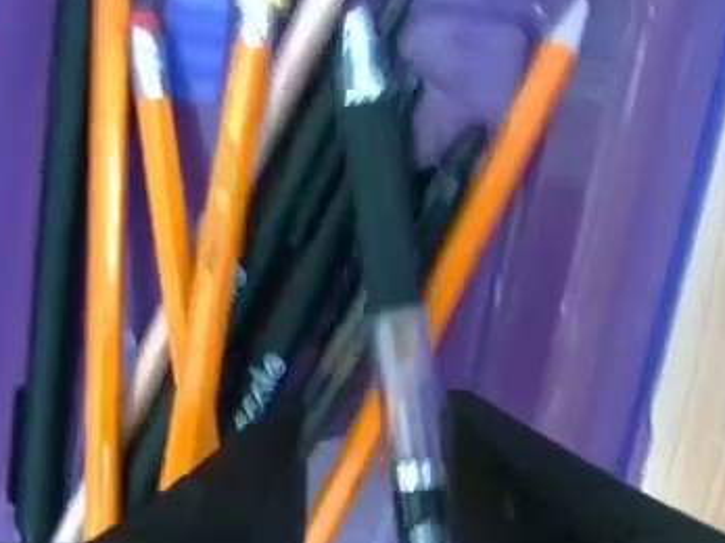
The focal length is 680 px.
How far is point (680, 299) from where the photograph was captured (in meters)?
0.135

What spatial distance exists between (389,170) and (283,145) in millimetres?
23

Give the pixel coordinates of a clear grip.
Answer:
(381,255)

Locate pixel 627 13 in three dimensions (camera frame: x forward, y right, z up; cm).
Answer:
(13.4, 5.0, 4.9)

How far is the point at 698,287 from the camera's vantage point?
135mm

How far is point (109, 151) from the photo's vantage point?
13.7 centimetres

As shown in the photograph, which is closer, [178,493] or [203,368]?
[178,493]

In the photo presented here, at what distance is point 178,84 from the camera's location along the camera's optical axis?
144mm

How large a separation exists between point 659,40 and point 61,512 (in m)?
0.161

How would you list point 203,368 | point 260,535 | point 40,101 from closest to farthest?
point 260,535
point 203,368
point 40,101

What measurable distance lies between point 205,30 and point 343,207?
0.050m

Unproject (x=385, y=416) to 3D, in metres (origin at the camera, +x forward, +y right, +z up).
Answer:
(0.126, 0.004, -0.027)

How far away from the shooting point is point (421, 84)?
134 millimetres

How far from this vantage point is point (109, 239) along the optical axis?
5.38 inches

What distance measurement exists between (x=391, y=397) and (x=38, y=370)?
0.081 meters

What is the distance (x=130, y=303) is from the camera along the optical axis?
0.475ft

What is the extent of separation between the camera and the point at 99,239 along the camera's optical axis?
0.449ft
